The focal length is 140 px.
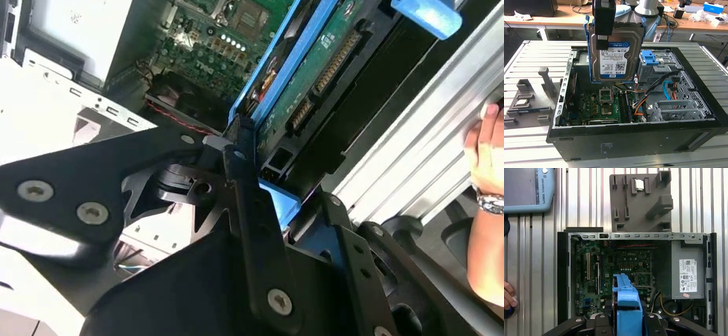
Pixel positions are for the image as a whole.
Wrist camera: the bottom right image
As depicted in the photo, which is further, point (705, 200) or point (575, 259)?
point (705, 200)

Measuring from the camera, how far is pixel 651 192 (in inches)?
18.88

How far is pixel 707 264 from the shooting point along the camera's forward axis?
31.9 cm

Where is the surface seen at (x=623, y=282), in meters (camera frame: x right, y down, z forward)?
(0.011, 0.036, 0.174)

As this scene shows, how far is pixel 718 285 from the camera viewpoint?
0.496 m

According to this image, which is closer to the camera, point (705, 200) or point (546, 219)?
point (546, 219)

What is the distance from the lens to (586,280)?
0.449m

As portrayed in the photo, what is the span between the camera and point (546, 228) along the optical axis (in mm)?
468

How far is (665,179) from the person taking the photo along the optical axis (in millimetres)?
470

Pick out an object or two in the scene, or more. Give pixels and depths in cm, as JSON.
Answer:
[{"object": "blue bracket", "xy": [628, 311], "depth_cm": 11.8}]

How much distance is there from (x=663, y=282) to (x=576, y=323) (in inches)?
12.32

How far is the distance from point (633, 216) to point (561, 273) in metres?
0.303

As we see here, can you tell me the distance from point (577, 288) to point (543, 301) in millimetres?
129

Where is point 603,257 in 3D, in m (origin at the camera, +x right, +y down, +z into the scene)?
(-0.038, 0.014, 0.455)

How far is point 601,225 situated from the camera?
18.81 inches

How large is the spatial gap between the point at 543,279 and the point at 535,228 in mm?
174

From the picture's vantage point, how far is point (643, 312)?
0.408ft

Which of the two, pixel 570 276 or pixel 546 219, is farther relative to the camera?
pixel 546 219
